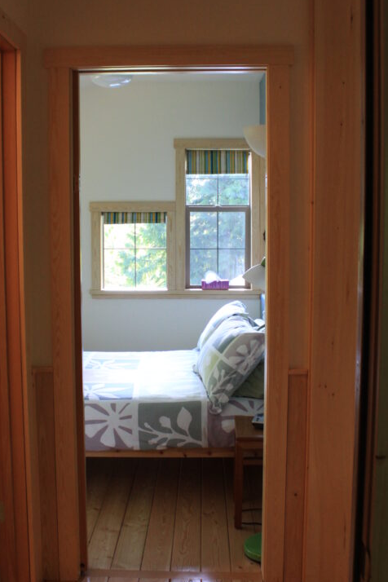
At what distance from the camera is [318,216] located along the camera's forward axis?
251cm

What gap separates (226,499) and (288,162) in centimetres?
209

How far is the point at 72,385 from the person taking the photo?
258 cm

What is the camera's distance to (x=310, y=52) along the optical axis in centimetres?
248

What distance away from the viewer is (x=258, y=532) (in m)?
3.14

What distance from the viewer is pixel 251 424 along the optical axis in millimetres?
3303

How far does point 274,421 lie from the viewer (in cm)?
261

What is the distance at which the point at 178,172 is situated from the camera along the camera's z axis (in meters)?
5.75

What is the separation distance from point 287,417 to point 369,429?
1.80 meters

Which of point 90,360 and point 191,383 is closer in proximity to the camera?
point 191,383

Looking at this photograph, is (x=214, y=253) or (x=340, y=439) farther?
(x=214, y=253)

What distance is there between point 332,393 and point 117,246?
3.68m

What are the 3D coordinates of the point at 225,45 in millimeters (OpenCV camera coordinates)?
(131, -1028, 2475)

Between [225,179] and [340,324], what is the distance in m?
3.51

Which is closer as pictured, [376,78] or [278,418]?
[376,78]

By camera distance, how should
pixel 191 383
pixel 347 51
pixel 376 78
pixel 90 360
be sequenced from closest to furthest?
pixel 376 78
pixel 347 51
pixel 191 383
pixel 90 360

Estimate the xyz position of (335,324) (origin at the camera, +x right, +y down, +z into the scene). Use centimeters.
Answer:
(59, 14, 255)

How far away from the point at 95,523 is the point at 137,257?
3.10m

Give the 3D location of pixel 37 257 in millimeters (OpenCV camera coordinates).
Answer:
(-681, -147, 2542)

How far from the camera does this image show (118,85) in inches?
164

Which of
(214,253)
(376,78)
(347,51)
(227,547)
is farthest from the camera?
(214,253)

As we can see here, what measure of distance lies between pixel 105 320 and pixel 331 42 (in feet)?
12.8

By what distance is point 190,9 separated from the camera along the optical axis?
2.47 meters
